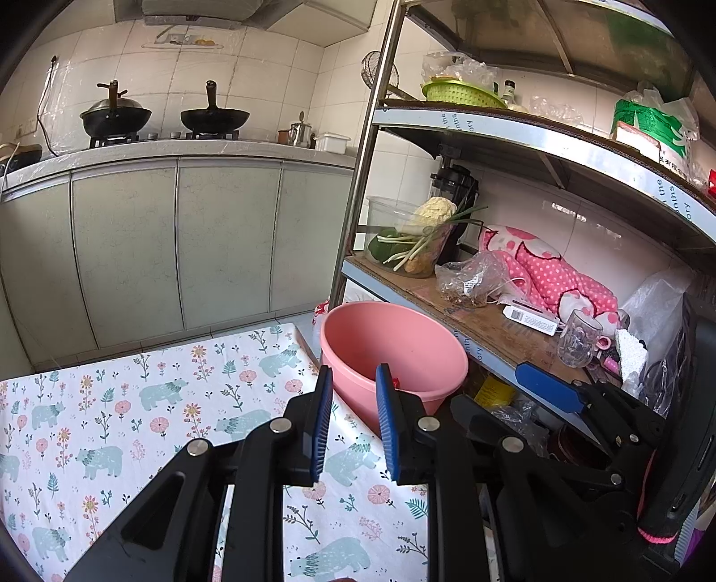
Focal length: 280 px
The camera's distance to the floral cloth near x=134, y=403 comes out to 0.229 m.
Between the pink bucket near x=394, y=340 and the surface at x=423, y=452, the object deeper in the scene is the pink bucket near x=394, y=340.
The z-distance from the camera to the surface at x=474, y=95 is 0.416 m.
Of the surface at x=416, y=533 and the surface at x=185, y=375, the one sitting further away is the surface at x=185, y=375.
